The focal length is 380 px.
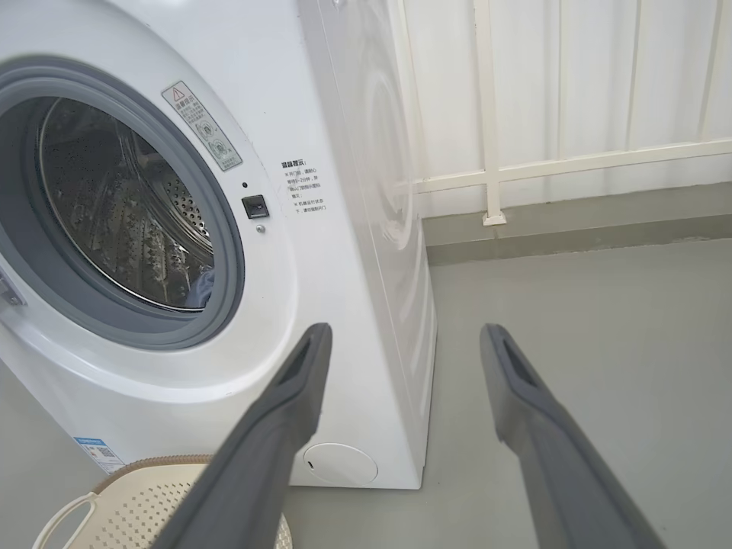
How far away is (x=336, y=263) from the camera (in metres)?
0.354

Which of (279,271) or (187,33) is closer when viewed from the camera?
(187,33)

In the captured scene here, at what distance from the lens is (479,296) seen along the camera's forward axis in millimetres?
913

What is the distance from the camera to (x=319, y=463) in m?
0.529

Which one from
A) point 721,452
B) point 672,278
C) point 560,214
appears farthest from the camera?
point 560,214

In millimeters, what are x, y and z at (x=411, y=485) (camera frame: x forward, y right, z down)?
(516, 64, 293)

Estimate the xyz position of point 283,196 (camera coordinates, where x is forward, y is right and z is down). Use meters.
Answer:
(0.331, -0.071, -0.068)

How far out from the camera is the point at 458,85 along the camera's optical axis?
37.49 inches

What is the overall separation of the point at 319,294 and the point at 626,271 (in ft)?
2.679

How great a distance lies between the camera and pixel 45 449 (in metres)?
0.789

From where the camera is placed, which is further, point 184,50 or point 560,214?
point 560,214

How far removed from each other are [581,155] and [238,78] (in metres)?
0.999

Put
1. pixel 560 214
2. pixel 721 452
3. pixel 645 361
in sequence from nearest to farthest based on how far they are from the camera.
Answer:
pixel 721 452, pixel 645 361, pixel 560 214

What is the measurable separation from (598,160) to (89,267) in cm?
114.1

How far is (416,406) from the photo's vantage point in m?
0.533

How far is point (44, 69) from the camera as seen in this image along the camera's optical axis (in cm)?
33.2

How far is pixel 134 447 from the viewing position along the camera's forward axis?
596 millimetres

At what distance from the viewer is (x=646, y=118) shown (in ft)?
2.966

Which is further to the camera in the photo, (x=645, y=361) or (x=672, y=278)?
(x=672, y=278)

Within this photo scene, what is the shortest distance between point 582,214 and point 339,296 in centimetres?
92.3

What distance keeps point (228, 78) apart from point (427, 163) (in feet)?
2.789

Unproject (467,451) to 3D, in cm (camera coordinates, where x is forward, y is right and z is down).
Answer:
(56.9, 15.9, 27.4)

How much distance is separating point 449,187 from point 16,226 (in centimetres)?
91.8
